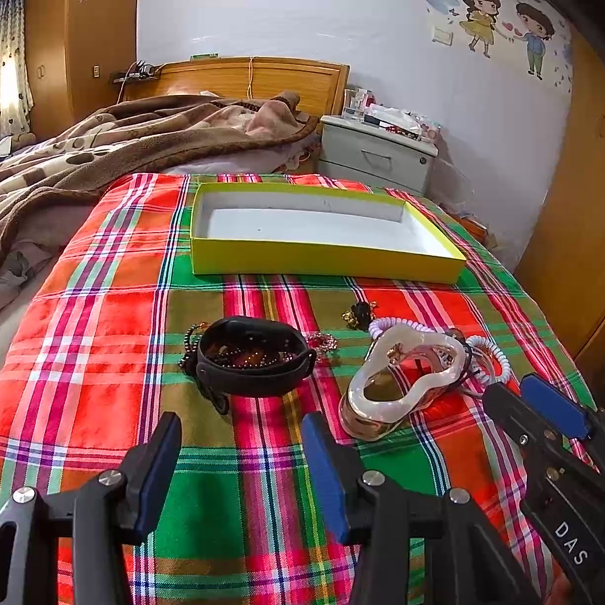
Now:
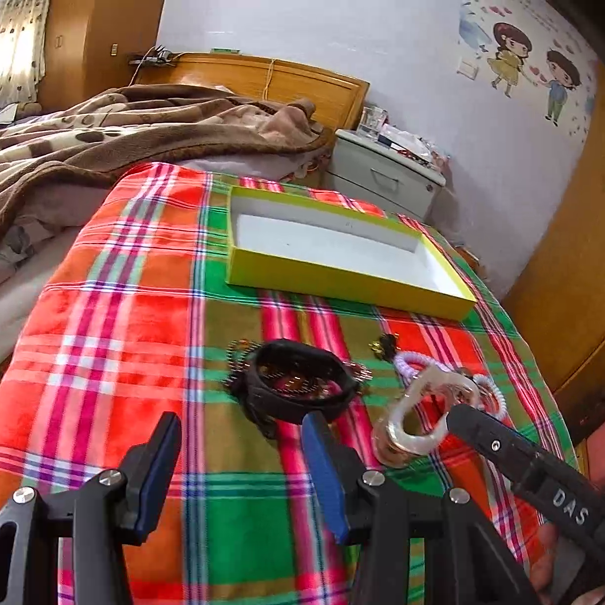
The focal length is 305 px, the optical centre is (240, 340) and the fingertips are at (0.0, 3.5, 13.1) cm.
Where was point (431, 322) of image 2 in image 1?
[418, 287]
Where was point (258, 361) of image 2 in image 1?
[211, 340]
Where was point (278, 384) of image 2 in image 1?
[237, 361]
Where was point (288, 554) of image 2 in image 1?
[239, 532]
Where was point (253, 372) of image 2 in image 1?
[199, 349]
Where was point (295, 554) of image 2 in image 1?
[246, 532]
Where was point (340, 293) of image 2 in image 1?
[312, 268]
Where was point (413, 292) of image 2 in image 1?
[395, 258]
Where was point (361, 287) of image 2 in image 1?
[337, 259]
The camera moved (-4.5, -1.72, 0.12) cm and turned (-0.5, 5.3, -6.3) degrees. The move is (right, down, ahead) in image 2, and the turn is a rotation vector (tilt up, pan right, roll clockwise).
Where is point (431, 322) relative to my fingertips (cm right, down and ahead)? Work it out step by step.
Same point in image 1: (418, 287)
Lens distortion: too large to triangulate
Estimated depth ≈ 27.3 cm
Right of the camera ≈ 20.0 cm
Down from the camera ≈ -1.8 cm
Offset = (right, down, depth) - fingertips = (20.0, -1.8, 27.3) - (0.0, 3.5, 13.1) = (20.0, -5.3, 14.2) cm
If I closed now, would that point be between the fingertips? no
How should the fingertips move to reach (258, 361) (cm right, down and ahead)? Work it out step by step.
Same point in image 1: (211, 340)
Lens distortion: small
Corrected for the turn = (211, 340) rotated by (0.5, -5.3, 6.3) degrees = (183, 333)
Disparity in x = 183 - 258 = -75 px
Pixels from centre = 183 - 240 = -57 px
Depth = (focal length · move right - pixels from centre · move ahead) / disparity = (305 · (-4.5) - (-57) · 0.12) / (-75) = (-1372.5 - (-6.84)) / (-75) = -1365.66 / (-75) = 18.2 cm
Right of the camera = (x - centre x) · depth / focal length = (258 - 240) · 18.2 / 305 = 1.1 cm
Down from the camera = (y - centre y) · depth / focal length = (361 - 340) · 18.2 / 305 = 1.3 cm
Offset = (right, down, depth) - fingertips = (1.1, 1.3, 18.2) - (0.0, 3.5, 13.1) = (1.1, -2.2, 5.1) cm
If I closed now, would that point be between the fingertips? no
